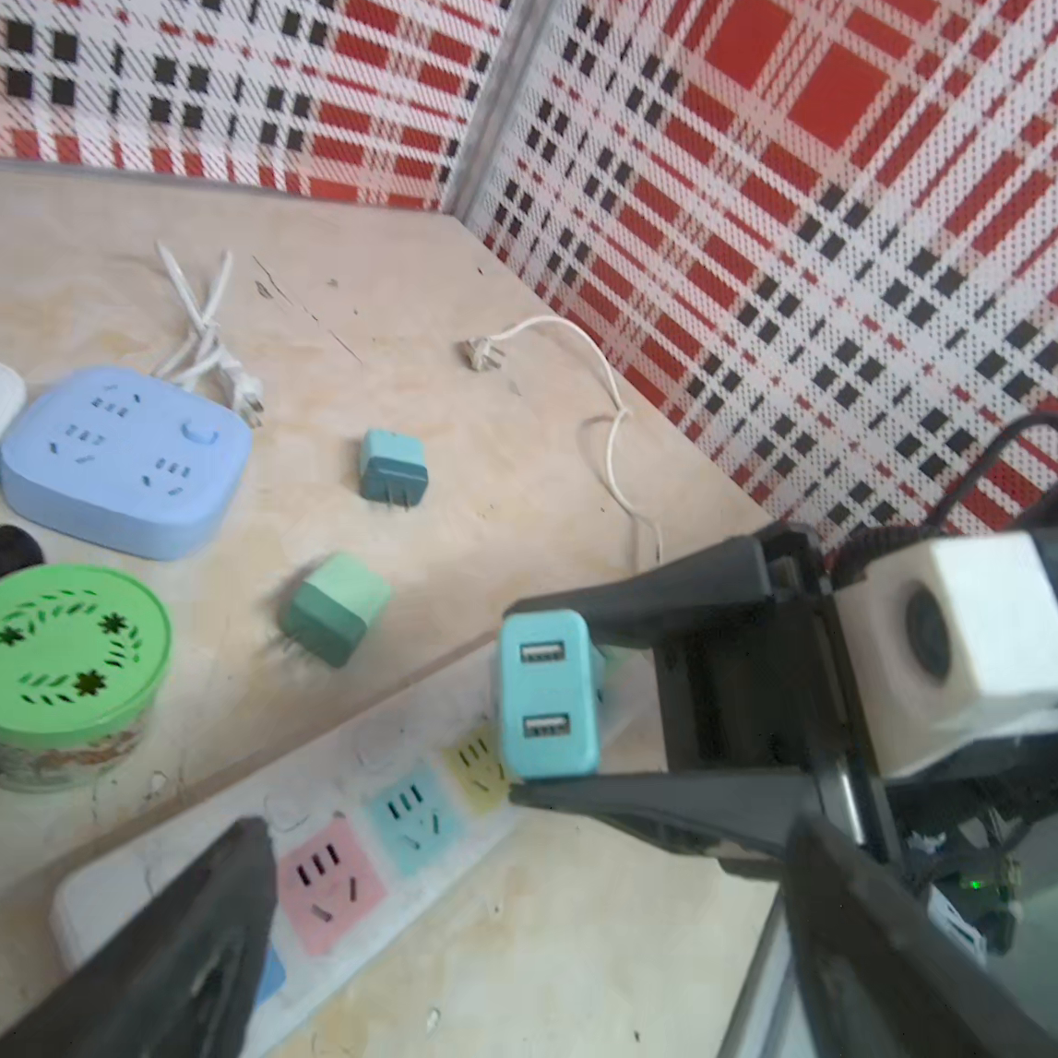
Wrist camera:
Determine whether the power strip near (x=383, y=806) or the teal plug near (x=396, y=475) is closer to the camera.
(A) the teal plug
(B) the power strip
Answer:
(B) the power strip
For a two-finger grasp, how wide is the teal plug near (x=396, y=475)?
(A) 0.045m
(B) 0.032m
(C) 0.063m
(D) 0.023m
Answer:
(A) 0.045m
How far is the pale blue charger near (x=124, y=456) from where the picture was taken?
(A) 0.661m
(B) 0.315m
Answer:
(B) 0.315m
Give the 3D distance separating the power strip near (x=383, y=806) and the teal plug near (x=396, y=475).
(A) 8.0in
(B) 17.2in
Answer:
(A) 8.0in
